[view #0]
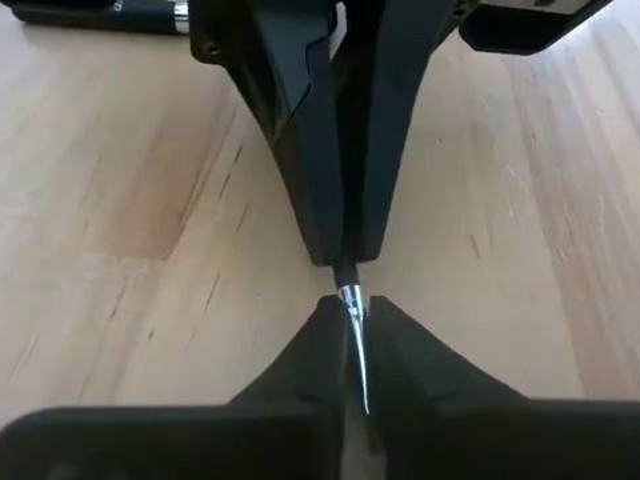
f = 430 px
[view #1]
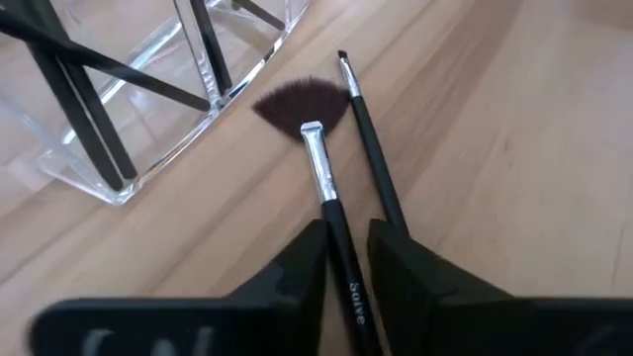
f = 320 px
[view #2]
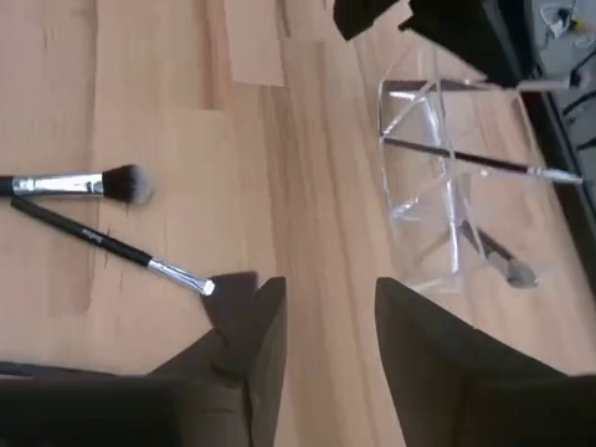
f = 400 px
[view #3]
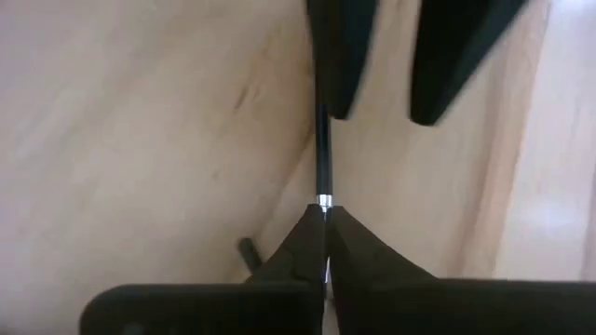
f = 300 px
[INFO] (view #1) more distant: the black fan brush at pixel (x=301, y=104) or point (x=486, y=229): black fan brush at pixel (x=301, y=104)
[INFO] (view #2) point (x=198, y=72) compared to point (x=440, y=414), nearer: point (x=440, y=414)
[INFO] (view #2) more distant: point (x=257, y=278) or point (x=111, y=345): point (x=257, y=278)
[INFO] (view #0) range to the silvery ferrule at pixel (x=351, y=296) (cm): 11
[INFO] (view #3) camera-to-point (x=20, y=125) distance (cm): 8
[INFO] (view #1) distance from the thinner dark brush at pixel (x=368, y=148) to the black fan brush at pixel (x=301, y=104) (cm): 3
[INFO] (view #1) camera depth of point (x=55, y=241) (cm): 9
